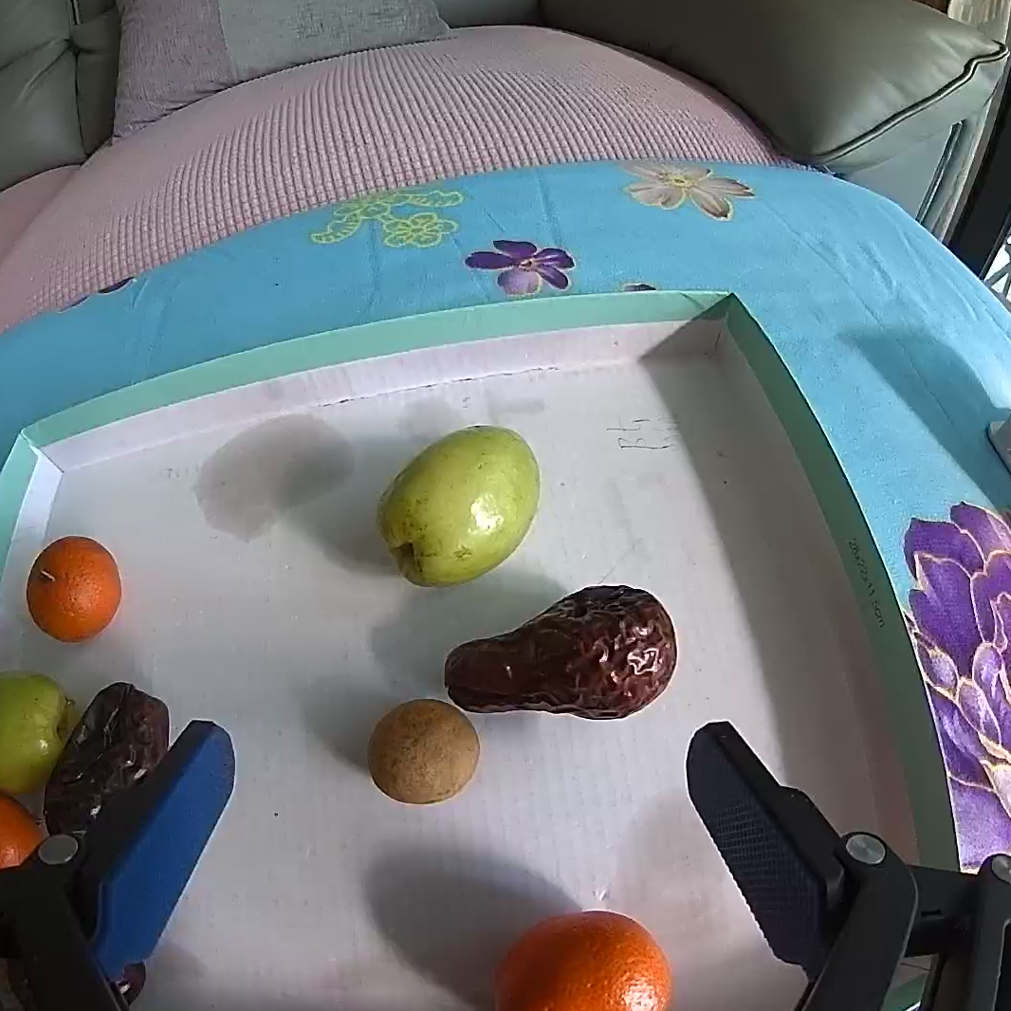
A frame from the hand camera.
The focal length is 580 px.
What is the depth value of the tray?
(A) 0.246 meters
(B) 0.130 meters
(B) 0.130 meters
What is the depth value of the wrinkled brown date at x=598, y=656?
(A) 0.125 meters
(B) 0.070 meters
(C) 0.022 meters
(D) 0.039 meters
(A) 0.125 meters
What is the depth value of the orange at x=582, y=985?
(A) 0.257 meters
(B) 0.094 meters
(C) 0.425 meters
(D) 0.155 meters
(B) 0.094 meters
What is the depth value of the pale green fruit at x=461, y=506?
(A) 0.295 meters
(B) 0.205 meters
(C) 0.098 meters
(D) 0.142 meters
(D) 0.142 meters
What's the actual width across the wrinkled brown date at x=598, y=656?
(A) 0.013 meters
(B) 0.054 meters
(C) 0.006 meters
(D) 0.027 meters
(D) 0.027 meters
